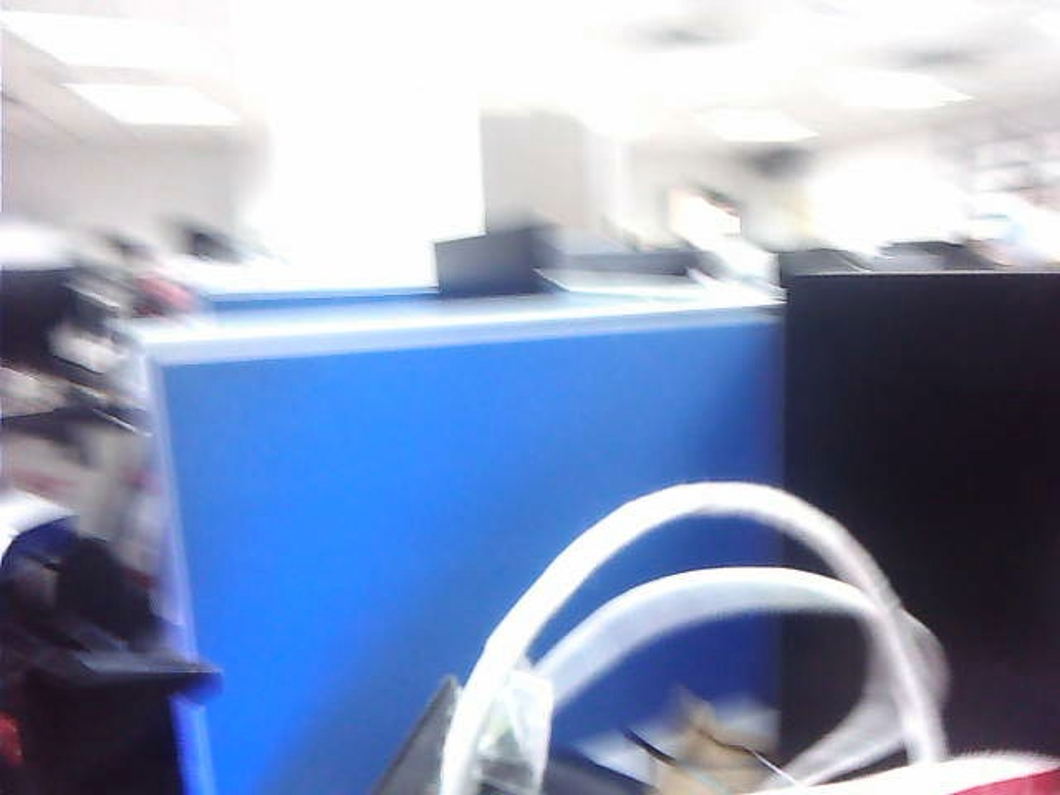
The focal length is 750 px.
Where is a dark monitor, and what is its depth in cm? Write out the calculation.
Pixel: (494, 264)
Edge pixels: (488, 233), (495, 293)
Span in the image = sqrt((495 - 488)^2 + (293 - 233)^2) = 60 px
Physical span ≈ 8.9 cm
Distance = focal length * physical span / span in the image = 750 * 8.9 / 60 = 111.2 cm
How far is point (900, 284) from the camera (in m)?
0.410
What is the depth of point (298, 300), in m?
1.639
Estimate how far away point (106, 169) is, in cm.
535.5
